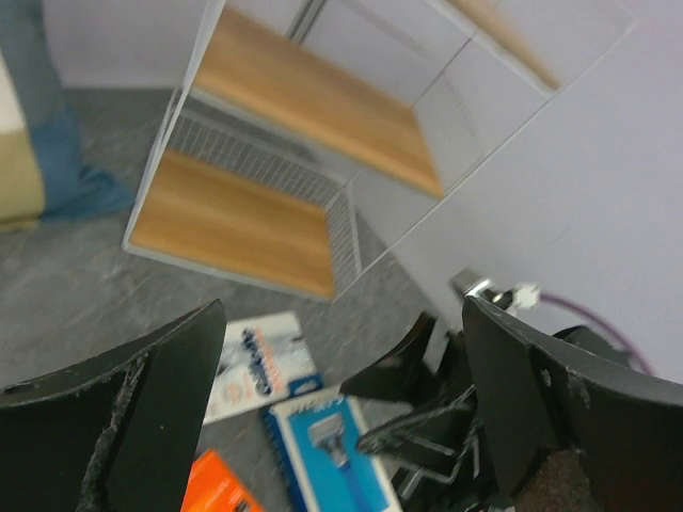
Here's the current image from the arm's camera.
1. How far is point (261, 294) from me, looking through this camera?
58.2 centimeters
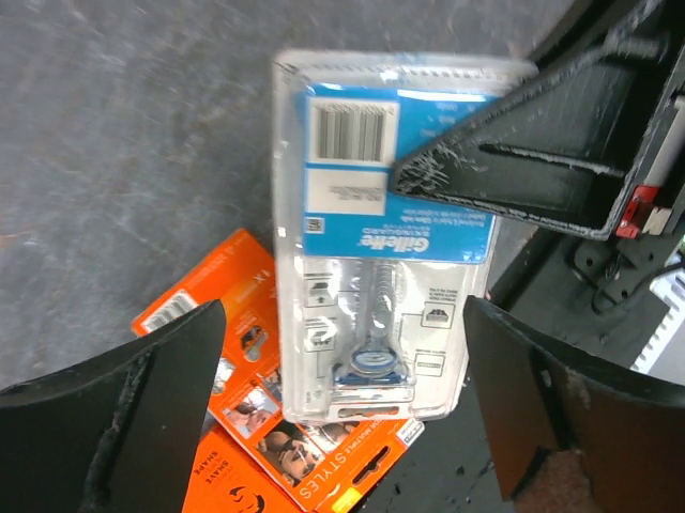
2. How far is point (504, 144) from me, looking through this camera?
15.3 centimeters
